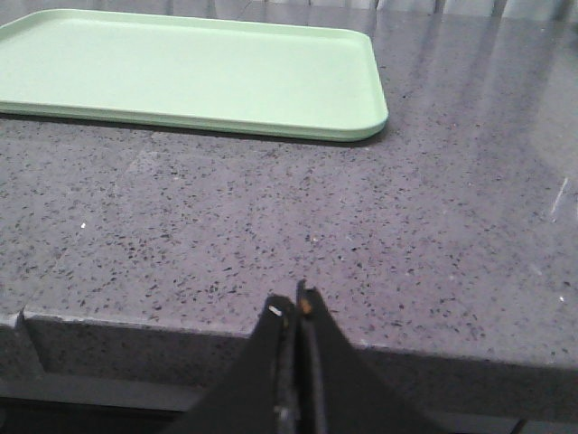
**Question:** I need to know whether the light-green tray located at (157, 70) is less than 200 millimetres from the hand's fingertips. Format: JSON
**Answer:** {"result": false}

